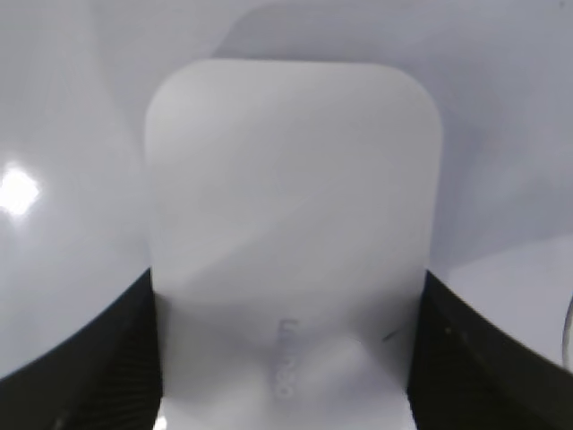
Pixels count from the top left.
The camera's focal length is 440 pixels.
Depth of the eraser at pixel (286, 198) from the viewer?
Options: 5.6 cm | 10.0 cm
10.0 cm
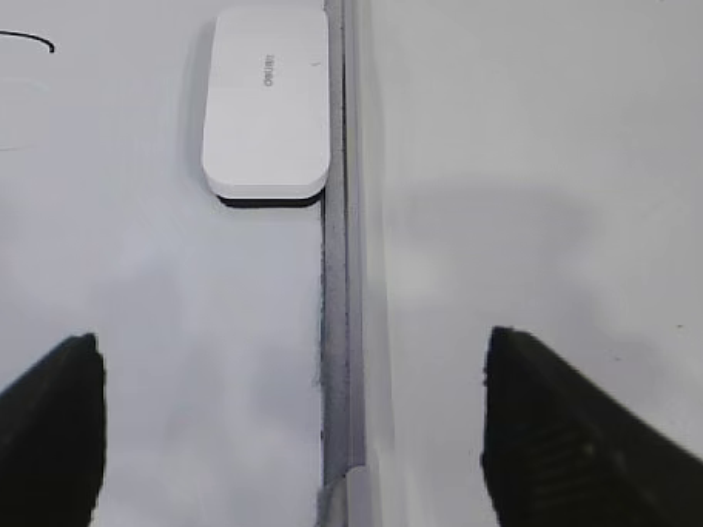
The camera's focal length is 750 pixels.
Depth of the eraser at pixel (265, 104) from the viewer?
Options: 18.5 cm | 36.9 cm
36.9 cm
